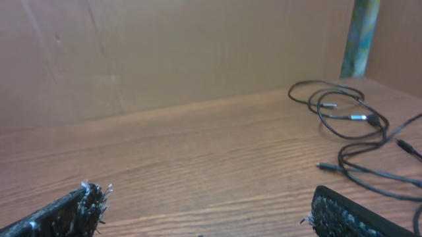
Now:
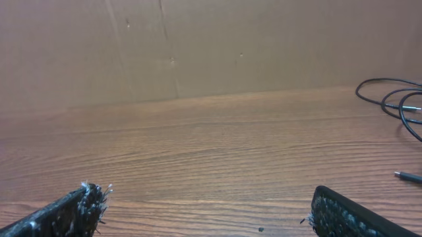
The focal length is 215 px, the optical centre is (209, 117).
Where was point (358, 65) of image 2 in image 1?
[288, 70]
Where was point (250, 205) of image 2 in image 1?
[191, 214]
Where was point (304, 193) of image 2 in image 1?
[241, 195]
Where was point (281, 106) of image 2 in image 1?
[224, 113]
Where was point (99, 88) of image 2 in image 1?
[31, 110]
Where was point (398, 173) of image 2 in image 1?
[318, 164]
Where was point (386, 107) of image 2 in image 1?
[311, 106]
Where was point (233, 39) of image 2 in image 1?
[173, 52]
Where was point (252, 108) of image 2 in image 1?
[197, 117]
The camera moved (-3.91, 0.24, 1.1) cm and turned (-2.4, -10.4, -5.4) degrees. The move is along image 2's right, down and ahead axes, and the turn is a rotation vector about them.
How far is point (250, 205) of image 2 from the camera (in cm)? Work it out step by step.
In image 1: (191, 214)
Lens distortion: small
Without the rotation = (191, 214) rotated by (2.4, 10.4, 5.4) degrees = (222, 203)
Disparity in x = 222 − 250 = -28 px
Pixels from centre = 222 − 209 = 13 px
Depth = (focal length × move right − pixels from centre × move ahead) ÷ disparity = (215 × (-3.91) − 13 × 1.1) ÷ (-28) = (-840.65 − 14.3) ÷ (-28) = -854.95 ÷ (-28) = 30.5 cm
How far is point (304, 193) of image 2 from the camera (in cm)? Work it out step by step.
In image 1: (241, 195)
Lens distortion: small
Without the rotation = (241, 195) rotated by (2.4, 10.4, 5.4) degrees = (274, 193)
Disparity in x = 274 − 304 = -30 px
Pixels from centre = 274 − 209 = 65 px
Depth = (focal length × move right − pixels from centre × move ahead) ÷ disparity = (215 × (-3.91) − 65 × 1.1) ÷ (-30) = (-840.65 − 71.5) ÷ (-30) = -912.15 ÷ (-30) = 30.4 cm
